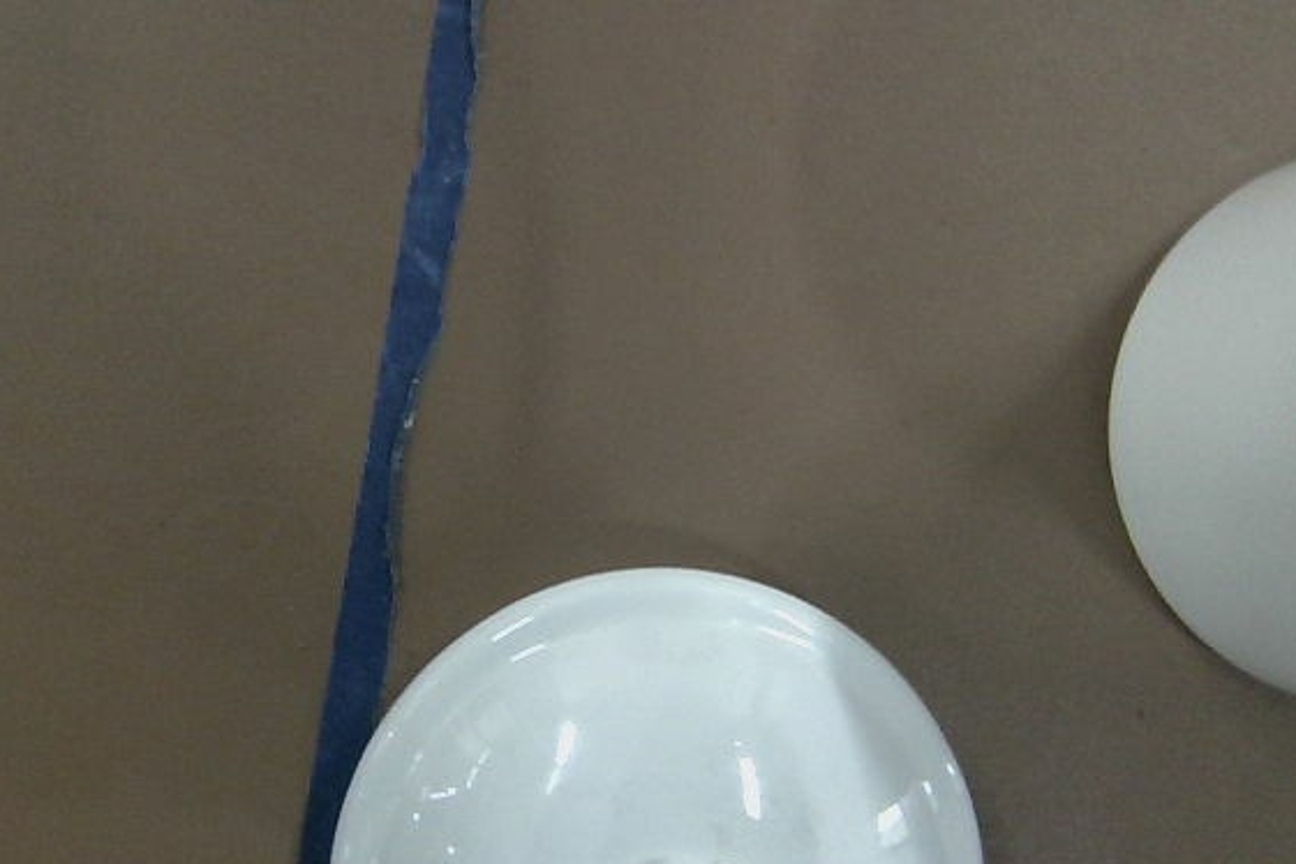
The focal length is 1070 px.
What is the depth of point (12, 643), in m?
0.182
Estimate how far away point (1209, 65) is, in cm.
19.0
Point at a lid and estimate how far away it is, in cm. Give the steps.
Position in the image: (659, 770)
Opposite edges: (354, 783), (964, 783)
Size in pixels = 964 - 354 = 610 px
Real size ~ 9.8 cm
Depth = focal length * real size / size in pixels = 1070 * 9.8 / 610 = 17.2 cm
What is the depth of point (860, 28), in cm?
18.7
